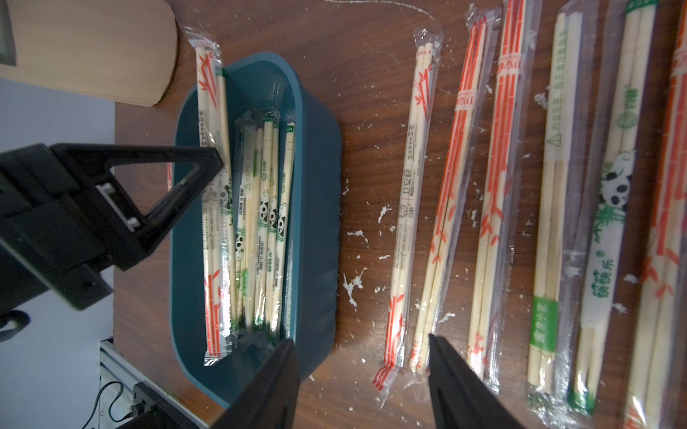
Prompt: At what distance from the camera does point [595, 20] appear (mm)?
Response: Looks like 136mm.

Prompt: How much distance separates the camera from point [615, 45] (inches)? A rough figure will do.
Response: 5in or so.

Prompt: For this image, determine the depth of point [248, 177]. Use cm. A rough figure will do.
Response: Around 26cm.

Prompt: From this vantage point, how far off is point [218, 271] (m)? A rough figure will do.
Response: Its depth is about 0.20m.

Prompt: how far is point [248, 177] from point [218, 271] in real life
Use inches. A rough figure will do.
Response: approx 4in

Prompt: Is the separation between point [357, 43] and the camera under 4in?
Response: nope

